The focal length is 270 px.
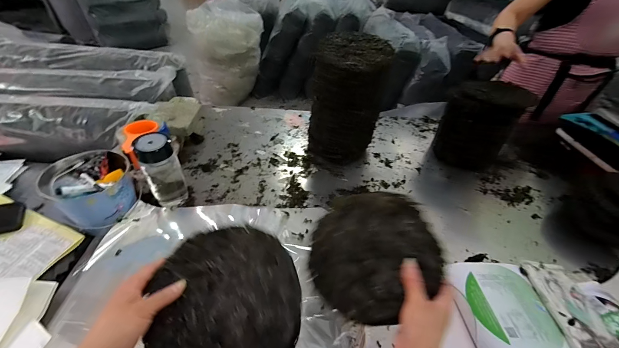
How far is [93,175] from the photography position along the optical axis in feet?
1.945

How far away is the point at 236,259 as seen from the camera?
396 mm

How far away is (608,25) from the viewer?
814 mm

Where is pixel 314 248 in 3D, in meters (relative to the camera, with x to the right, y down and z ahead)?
(0.009, 0.121, 0.441)

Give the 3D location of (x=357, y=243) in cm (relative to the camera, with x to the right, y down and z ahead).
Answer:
(7.6, 11.1, 43.3)

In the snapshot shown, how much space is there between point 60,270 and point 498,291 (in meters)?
0.867

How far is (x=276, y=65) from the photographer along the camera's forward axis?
236.3 centimetres

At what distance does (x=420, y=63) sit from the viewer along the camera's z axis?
5.238ft

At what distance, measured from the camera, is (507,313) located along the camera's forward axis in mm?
505

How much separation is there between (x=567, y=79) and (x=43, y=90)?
1.731 meters

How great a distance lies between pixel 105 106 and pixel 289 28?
1.753 m

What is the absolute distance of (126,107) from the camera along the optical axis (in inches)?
30.25

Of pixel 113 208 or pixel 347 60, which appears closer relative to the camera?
pixel 113 208

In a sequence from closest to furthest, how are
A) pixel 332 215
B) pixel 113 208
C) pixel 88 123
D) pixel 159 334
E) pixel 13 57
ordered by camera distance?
pixel 159 334 → pixel 332 215 → pixel 113 208 → pixel 88 123 → pixel 13 57

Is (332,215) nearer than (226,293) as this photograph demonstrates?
No

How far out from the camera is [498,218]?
28.21 inches

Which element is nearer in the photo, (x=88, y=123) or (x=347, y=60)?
(x=347, y=60)

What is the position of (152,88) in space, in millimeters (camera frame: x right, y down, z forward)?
(-520, -283, 894)

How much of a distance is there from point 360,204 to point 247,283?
0.720ft

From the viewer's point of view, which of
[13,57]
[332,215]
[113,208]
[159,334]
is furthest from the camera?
[13,57]

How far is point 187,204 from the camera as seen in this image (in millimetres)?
679

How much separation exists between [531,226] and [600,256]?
0.134 meters

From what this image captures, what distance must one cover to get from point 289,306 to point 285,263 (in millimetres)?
58
